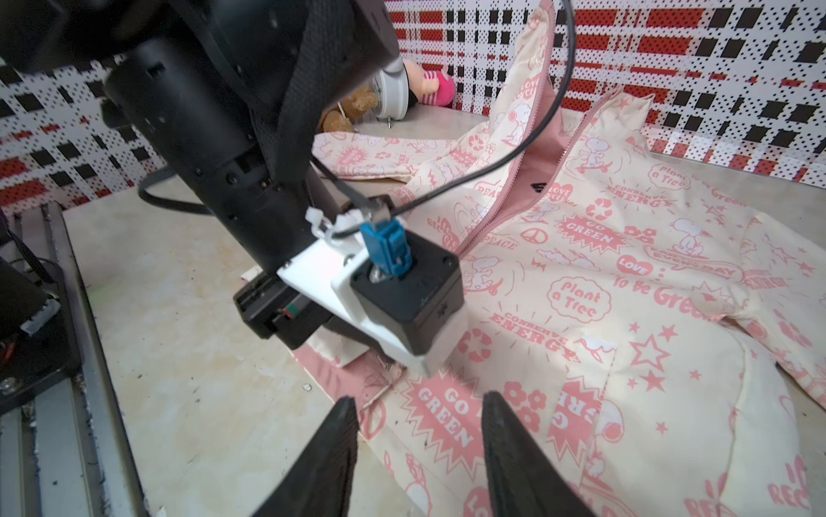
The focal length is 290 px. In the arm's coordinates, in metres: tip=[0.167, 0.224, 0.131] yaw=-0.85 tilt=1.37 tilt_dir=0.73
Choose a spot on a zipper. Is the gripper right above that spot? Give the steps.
Zipper: at (491, 223)
Where the gripper would land: (427, 516)
Gap right in the image ≈ 0.086 m
Gap up in the image ≈ 0.261 m
Image right, in the arm's axes = (cos(yaw), sin(yaw)) = (cos(-0.85), sin(-0.85)) = (0.660, -0.751)
Image up, in the arm's axes = (-sin(yaw), cos(yaw)) = (0.751, 0.660)
Move = gap right × image right + gap up × image up = 0.086 × (0.660, -0.751) + 0.261 × (0.751, 0.660) = (0.253, 0.108) m
Goal = tip + move = (0.167, 0.224) + (0.253, 0.108) = (0.420, 0.332) m
Distance to move = √(0.253² + 0.108²) = 0.275 m
Lined up (within 0.02 m)? 0.275 ≥ 0.02, so no
